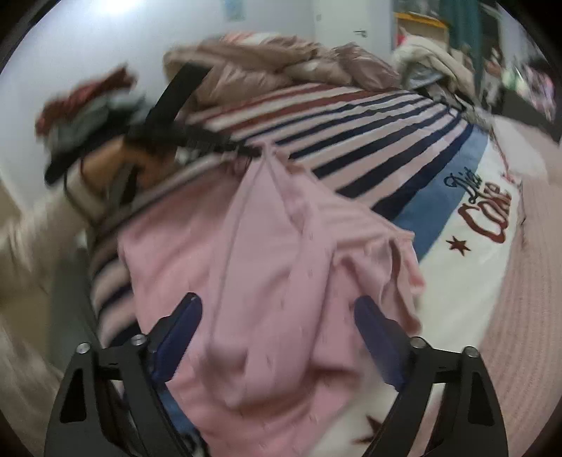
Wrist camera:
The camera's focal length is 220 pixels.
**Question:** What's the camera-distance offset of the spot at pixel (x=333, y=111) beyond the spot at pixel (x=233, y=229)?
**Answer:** Approximately 12.3 inches.

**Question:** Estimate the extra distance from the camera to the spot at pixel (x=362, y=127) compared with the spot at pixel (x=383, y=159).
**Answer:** My estimate is 4.0 inches.

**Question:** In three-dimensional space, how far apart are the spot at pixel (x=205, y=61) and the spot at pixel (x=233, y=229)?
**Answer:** 26.3 inches

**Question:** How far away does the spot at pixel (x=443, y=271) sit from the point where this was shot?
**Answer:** It's 7.6 inches away.

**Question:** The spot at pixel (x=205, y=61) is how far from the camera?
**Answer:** Looks like 19.9 inches.

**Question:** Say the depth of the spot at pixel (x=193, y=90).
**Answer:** About 6.8 inches.

